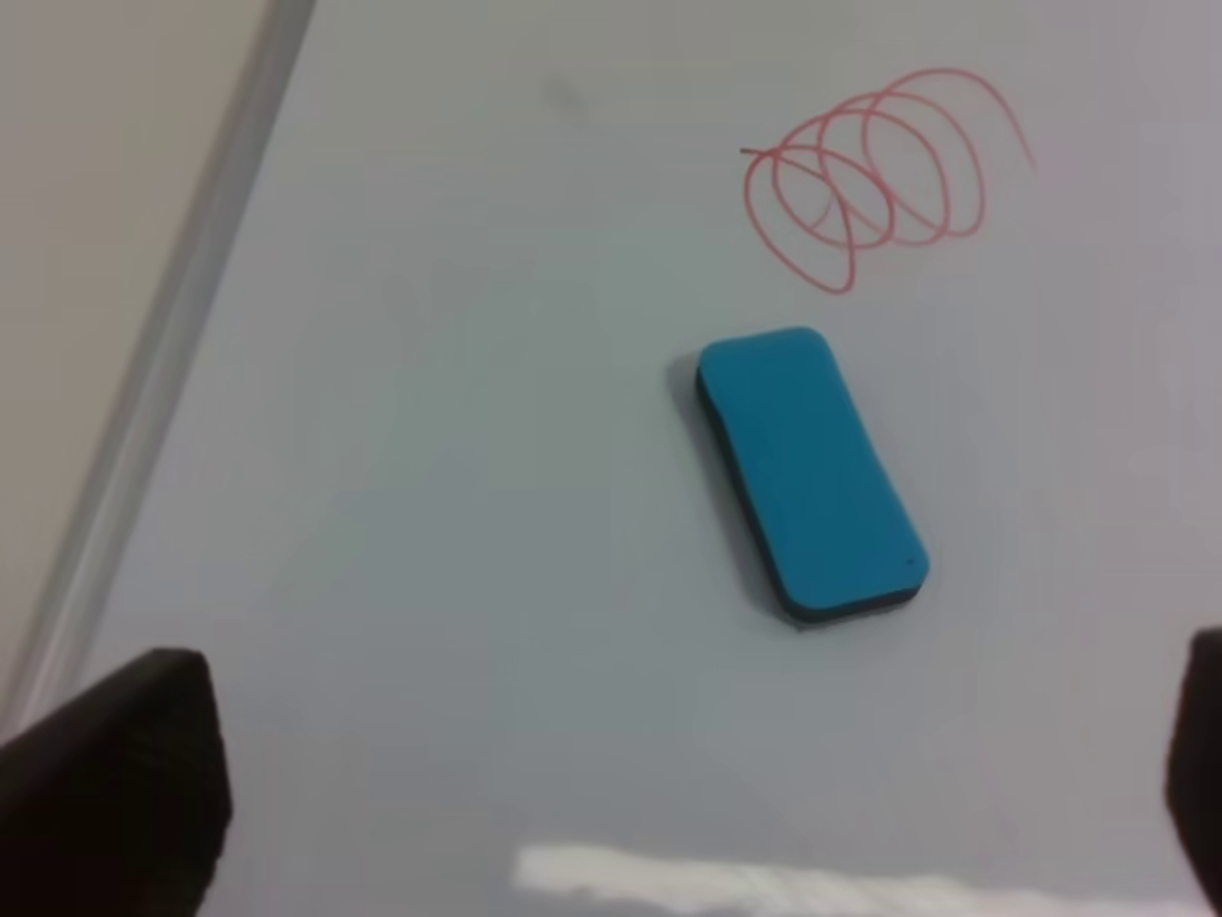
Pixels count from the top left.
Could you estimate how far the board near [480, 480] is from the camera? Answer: approx. 15.2 in
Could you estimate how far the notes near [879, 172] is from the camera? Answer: approx. 18.5 in
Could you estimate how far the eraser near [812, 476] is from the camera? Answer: approx. 14.8 in
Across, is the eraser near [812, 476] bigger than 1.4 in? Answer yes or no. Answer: yes
